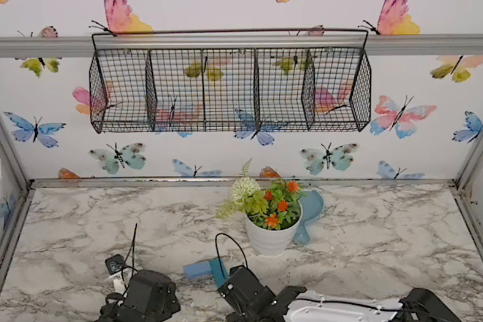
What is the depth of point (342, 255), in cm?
109.4
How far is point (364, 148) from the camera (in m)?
1.198
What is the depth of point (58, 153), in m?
1.202
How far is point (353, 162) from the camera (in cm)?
123.6
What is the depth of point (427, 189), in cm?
122.8
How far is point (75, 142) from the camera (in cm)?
119.0
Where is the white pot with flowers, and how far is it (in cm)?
(274, 210), 98.9 cm
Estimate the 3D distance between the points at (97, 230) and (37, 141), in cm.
27.7
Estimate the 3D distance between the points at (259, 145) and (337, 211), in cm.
26.0
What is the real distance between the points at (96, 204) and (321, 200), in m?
0.579
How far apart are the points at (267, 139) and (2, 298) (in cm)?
73.3
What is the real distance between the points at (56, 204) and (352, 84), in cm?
77.6
